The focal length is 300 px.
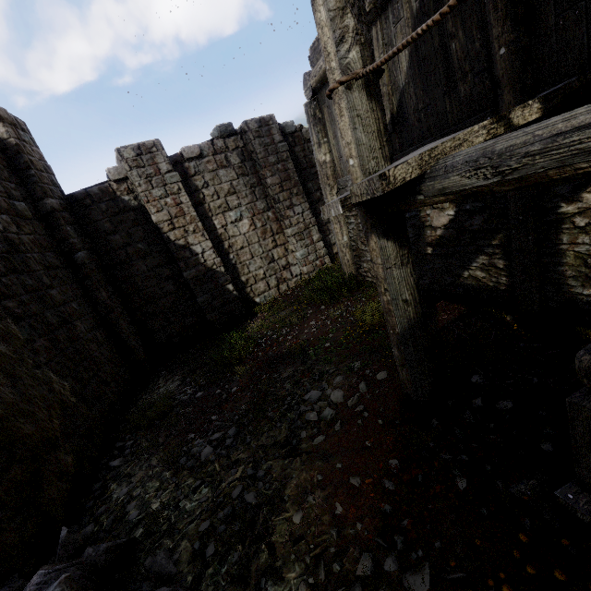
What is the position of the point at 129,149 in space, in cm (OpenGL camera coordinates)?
(-491, 433, -875)

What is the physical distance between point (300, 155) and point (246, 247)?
4481 mm

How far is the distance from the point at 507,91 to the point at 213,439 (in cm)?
600

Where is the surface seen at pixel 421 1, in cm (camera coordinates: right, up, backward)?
(168, 392, -394)

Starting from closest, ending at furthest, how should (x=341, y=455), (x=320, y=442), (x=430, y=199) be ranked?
(x=430, y=199), (x=341, y=455), (x=320, y=442)

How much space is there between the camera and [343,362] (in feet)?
17.2

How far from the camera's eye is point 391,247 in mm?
2924

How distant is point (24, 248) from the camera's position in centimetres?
616

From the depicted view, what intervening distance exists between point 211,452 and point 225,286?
676cm

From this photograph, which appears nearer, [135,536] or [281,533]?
[281,533]

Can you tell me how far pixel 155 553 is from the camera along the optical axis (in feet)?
10.4

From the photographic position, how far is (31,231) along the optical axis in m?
6.67

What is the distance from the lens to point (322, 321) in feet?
24.2

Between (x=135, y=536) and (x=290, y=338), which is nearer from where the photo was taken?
(x=135, y=536)

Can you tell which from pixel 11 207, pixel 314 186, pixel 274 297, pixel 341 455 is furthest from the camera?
pixel 314 186

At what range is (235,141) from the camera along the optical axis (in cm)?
1064

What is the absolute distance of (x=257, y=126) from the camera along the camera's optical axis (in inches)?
417

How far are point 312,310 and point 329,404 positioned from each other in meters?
4.23

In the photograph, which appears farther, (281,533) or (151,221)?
(151,221)

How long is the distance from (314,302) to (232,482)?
5696 millimetres

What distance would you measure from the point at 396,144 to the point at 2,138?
352 inches

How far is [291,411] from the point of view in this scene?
457 cm

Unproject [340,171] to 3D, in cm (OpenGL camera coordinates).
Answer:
(114, 316, -753)
